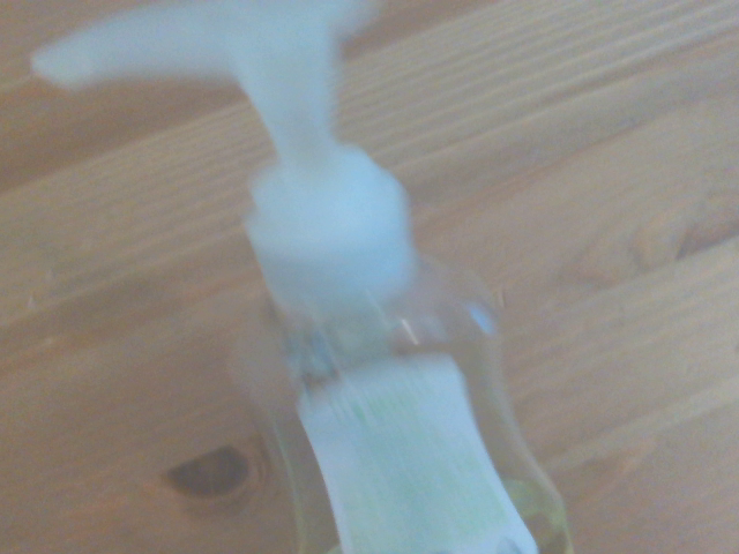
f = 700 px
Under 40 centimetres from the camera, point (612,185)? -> yes
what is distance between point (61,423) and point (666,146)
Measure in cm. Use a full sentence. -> The distance from point (61,423) to point (666,146) is 22.3 centimetres.
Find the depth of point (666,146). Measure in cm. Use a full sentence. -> As far as I can tell, point (666,146) is 24.1 centimetres from the camera.
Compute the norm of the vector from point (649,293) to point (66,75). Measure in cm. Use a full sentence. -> Measured point to point, point (649,293) and point (66,75) are 21.4 centimetres apart.
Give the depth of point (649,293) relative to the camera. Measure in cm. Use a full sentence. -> Measured from the camera, point (649,293) is 23.3 centimetres away.
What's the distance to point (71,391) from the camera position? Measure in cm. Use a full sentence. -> Point (71,391) lies at roughly 23.2 centimetres from the camera.
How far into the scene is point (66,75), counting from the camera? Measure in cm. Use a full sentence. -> In this image, the depth of point (66,75) is roughly 24.9 centimetres.
